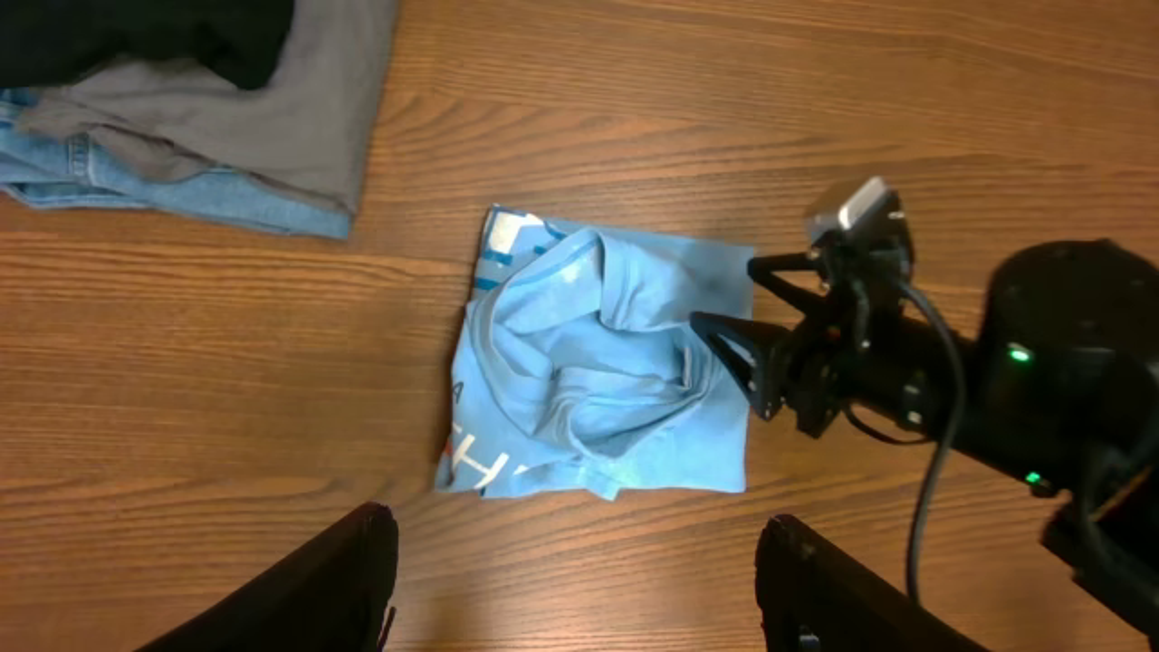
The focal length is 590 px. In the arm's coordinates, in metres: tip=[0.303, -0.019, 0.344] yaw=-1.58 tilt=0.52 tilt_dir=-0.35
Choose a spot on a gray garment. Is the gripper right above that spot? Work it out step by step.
Gray garment: pixel (183, 125)
Going straight down, the gripper lands at: (495, 393)
Error right in the picture ≈ -0.184 m
Error up in the picture ≈ 0.160 m
Picture right, in the arm's axes = (cos(yaw), sin(yaw)) = (cos(-1.58), sin(-1.58)) = (-0.009, -1.000)
Picture up, in the arm's axes = (-sin(yaw), cos(yaw)) = (1.000, -0.009)
Move = error right · picture right + error up · picture up = -0.184 · (-0.009, -1.000) + 0.160 · (1.000, -0.009) = (0.162, 0.183) m
New position = tip + move = (0.303, -0.019) + (0.162, 0.183) = (0.465, 0.164) m
Distance to move = √(0.162² + 0.183²) = 0.244 m
Lined up (within 0.02 m)? 0.244 ≥ 0.02, so no
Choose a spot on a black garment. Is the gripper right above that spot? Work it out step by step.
Black garment: pixel (62, 35)
Going straight down, the gripper lands at: (495, 393)
Error right in the picture ≈ -0.223 m
Error up in the picture ≈ 0.188 m
Picture right, in the arm's axes = (cos(yaw), sin(yaw)) = (cos(-1.58), sin(-1.58)) = (-0.009, -1.000)
Picture up, in the arm's axes = (-sin(yaw), cos(yaw)) = (1.000, -0.009)
Move = error right · picture right + error up · picture up = -0.223 · (-0.009, -1.000) + 0.188 · (1.000, -0.009) = (0.190, 0.221) m
New position = tip + move = (0.303, -0.019) + (0.190, 0.221) = (0.493, 0.202) m
Distance to move = √(0.190² + 0.221²) = 0.291 m
Lined up (within 0.02 m)? 0.291 ≥ 0.02, so no
